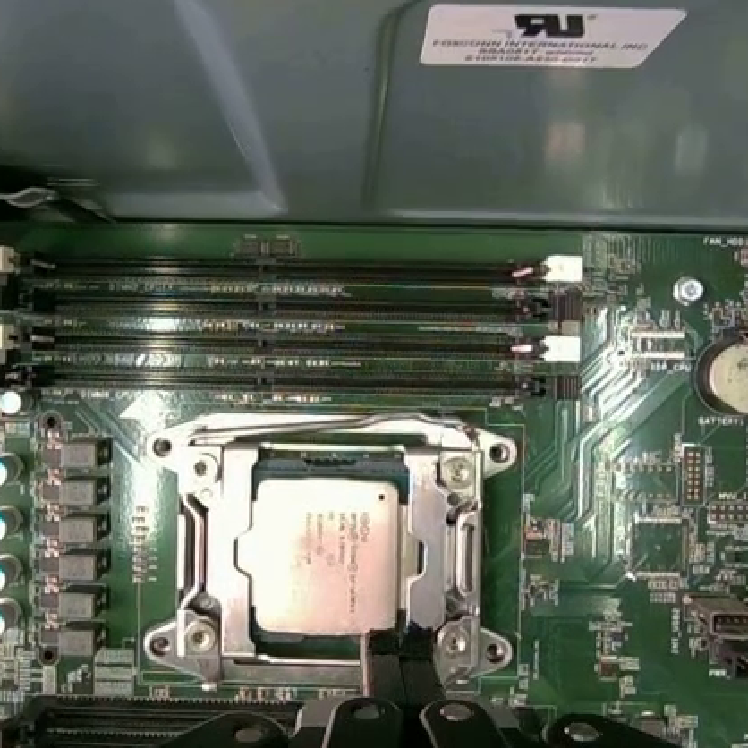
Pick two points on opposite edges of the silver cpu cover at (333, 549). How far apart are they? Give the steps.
Physical size ≈ 8.2 cm
Edge pixels: (180, 545), (481, 553)
Apparent size = √((481 - 180)² + (553 - 545)²) = 301 px
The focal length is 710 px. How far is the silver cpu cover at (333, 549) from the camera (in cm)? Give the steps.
Depth = focal length · physical size / apparent size = 710 · 8.2 / 301 = 19.3 cm
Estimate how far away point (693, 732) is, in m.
0.197
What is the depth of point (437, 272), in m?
0.195
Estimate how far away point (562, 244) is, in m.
0.197
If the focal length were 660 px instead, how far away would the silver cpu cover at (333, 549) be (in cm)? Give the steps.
Depth = focal length · physical size / apparent size = 660 · 8.2 / 301 = 18.0 cm
